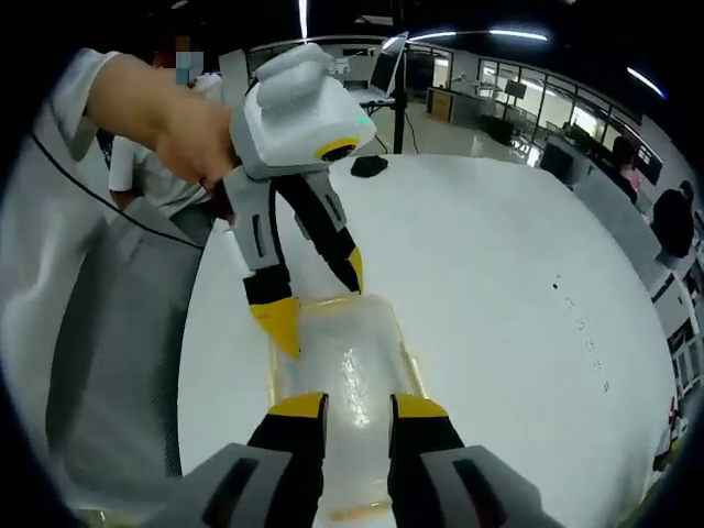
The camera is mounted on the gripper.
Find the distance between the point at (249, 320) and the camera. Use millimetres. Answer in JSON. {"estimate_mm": 271}
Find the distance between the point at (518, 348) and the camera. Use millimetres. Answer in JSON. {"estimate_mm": 234}
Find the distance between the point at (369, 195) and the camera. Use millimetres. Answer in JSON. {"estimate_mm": 436}
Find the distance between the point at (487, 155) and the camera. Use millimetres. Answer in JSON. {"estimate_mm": 2606}
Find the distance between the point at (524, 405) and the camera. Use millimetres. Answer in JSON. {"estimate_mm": 187}
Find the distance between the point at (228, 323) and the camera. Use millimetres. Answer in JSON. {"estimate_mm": 268}
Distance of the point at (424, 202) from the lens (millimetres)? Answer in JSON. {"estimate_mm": 420}
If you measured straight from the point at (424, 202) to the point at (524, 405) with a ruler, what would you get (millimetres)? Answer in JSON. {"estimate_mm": 383}
